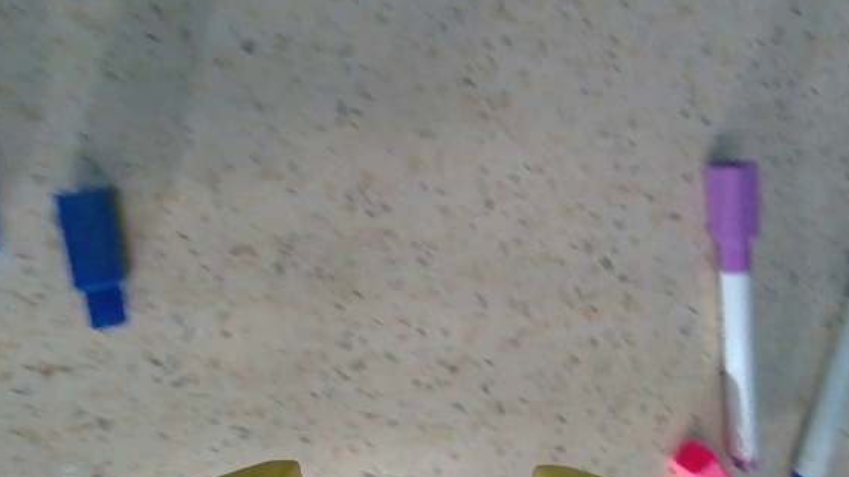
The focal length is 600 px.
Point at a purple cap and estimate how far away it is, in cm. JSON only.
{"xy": [732, 182], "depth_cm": 18.1}
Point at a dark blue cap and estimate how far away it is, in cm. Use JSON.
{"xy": [87, 213], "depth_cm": 13.5}
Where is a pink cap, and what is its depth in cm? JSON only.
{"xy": [698, 465], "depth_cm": 20.3}
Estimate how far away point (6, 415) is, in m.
0.15
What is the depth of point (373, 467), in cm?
17.8
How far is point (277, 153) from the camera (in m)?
0.15
